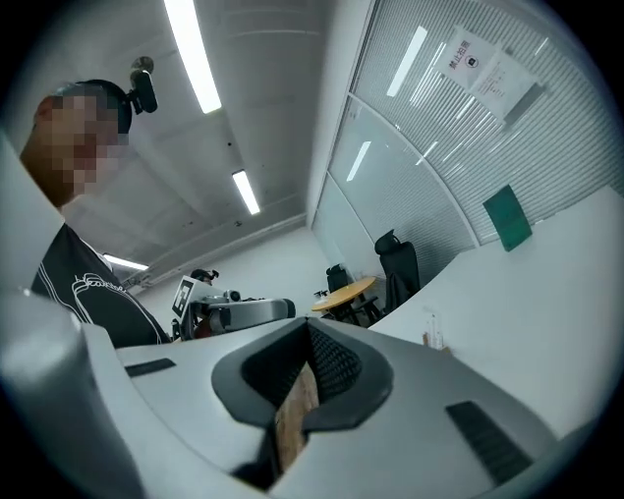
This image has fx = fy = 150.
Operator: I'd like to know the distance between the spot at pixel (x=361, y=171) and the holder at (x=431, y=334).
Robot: 1.62 m.
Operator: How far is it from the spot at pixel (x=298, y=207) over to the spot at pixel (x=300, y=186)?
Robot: 0.87 m.
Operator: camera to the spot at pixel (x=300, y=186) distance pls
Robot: 3.44 m.
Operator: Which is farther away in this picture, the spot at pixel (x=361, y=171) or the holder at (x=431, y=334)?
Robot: The spot at pixel (x=361, y=171).
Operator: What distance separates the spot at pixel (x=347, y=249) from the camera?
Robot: 2.65 m.
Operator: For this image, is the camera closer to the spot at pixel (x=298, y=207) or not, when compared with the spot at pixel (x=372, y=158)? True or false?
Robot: False.
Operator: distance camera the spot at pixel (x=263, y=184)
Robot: 3.36 m.
